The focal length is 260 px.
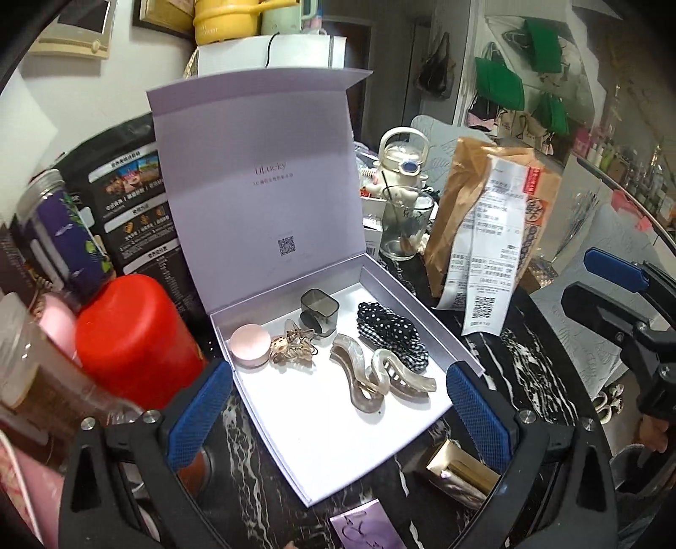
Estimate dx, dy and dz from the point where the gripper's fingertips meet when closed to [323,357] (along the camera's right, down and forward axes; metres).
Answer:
(-0.016, 0.050, 0.169)

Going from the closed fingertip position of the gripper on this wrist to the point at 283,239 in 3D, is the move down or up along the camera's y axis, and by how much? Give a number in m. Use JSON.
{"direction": "up", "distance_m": 0.086}

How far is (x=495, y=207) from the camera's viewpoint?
0.278 m

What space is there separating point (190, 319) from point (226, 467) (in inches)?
6.86

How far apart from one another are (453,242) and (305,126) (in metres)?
0.224

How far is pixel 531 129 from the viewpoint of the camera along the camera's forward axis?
146.8cm

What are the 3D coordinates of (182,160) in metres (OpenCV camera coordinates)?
(-0.147, -0.120, 0.194)

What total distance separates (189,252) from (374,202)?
265 mm

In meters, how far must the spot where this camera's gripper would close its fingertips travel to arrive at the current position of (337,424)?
0.159

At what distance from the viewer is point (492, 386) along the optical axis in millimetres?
277

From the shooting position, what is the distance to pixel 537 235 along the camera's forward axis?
11.27 inches

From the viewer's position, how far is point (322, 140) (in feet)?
0.864

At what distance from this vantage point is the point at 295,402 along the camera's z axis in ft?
0.847

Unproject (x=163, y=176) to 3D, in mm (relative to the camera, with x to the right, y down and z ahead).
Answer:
(-165, -104, 190)

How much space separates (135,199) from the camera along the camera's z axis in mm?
183

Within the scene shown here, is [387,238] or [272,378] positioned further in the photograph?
[387,238]

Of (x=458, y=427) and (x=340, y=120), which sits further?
(x=340, y=120)

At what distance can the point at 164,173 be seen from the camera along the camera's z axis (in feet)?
0.621

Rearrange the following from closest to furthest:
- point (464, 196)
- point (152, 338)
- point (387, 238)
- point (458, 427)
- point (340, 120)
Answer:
point (152, 338) → point (458, 427) → point (340, 120) → point (464, 196) → point (387, 238)

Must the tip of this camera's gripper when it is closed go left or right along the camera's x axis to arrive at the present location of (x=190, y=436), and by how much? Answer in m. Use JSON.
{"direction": "left", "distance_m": 0.049}

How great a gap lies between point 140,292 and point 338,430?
0.226 metres

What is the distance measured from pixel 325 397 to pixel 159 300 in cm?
19.3

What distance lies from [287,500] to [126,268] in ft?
0.912

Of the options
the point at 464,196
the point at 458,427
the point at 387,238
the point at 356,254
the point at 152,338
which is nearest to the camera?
the point at 152,338

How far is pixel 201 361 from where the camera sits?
220 millimetres

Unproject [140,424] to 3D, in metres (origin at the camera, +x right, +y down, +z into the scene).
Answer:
(-0.063, 0.044, 0.056)

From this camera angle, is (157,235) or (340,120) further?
(340,120)
